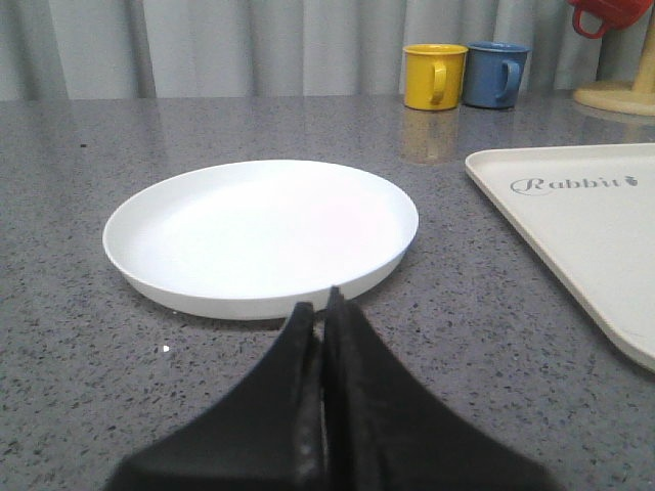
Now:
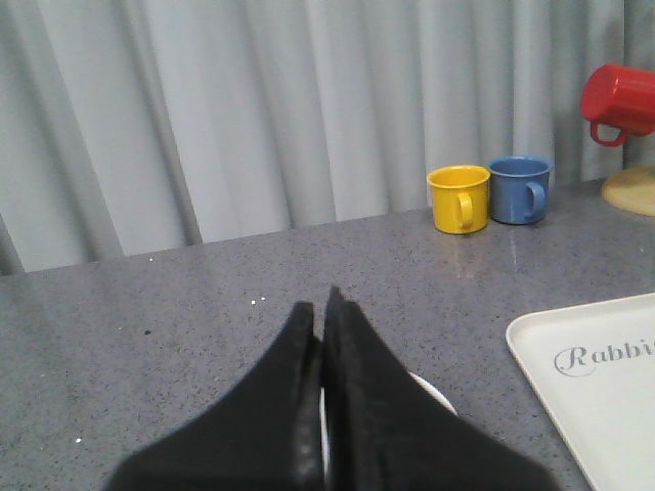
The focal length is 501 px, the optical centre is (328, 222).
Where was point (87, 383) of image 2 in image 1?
[9, 173]
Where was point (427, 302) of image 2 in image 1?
[388, 147]
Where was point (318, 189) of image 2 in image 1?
[288, 58]
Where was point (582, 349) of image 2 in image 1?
[540, 180]
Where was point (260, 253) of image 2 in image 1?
[218, 108]
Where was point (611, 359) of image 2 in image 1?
[568, 187]
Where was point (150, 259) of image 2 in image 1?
[98, 104]
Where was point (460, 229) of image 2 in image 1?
[429, 104]
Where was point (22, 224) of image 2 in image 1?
out of view
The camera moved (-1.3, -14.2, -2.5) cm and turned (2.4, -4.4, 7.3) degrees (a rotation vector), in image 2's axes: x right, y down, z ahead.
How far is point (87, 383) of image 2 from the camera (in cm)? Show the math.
Match in image 1: (9, 173)
Lens distortion: small
Corrected for the turn = (9, 173) rotated by (-2.4, 4.4, -7.3) degrees = (59, 232)
Disparity in y = 232 - 383 = -151 px
Pixels from centre = 232 - 222 = 10 px
Depth = (focal length × move down - pixels from centre × move ahead) / disparity = (501 × (-14.2) - 10 × (-2.5)) / (-151) = (-7114.2 - (-25)) / (-151) = -7089.2 / (-151) = 46.9 cm
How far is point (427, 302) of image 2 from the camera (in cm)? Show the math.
Match in image 1: (388, 147)
Lens distortion: small
Corrected for the turn = (388, 147) rotated by (-2.4, 4.4, -7.3) degrees = (418, 158)
Disparity in y = 158 - 302 = -144 px
Pixels from centre = 158 - 222 = -64 px
Depth = (focal length × move down - pixels from centre × move ahead) / disparity = (501 × (-14.2) - (-64) × (-2.5)) / (-144) = (-7114.2 - 160) / (-144) = -7274.2 / (-144) = 50.5 cm
